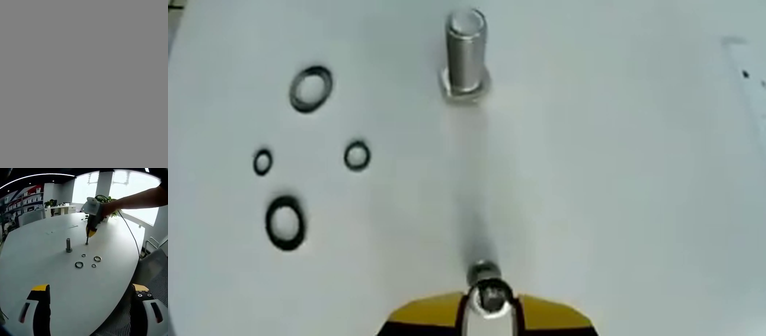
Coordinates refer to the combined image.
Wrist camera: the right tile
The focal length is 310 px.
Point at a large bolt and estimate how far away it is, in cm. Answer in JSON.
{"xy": [467, 53], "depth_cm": 13.7}
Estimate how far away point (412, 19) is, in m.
0.20
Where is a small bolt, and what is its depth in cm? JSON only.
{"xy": [490, 292], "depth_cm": 12.1}
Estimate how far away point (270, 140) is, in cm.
17.8
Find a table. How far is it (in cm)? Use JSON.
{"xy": [627, 26], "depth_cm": 20.6}
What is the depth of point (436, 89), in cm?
18.8
